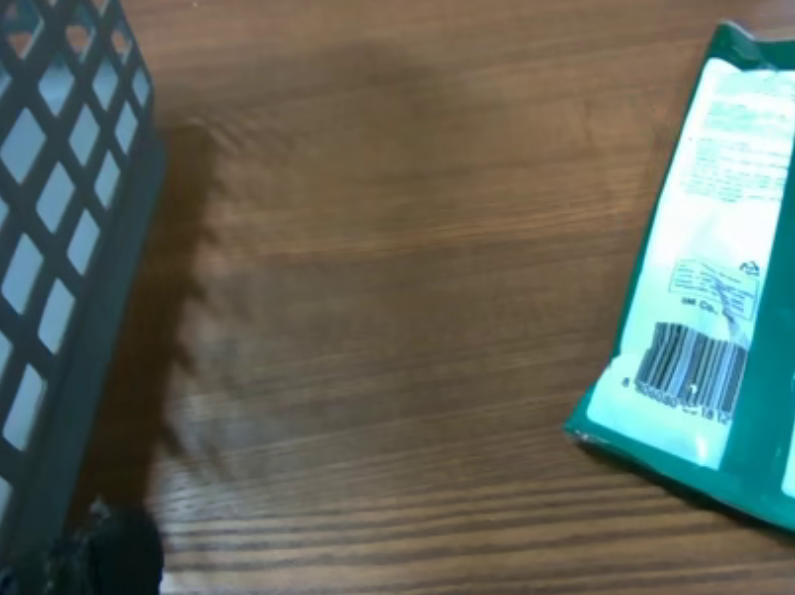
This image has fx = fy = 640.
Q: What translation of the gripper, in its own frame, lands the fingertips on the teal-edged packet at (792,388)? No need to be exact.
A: Right by 11 cm; down by 5 cm; forward by 12 cm.
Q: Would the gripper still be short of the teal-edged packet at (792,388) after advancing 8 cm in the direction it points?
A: Yes.
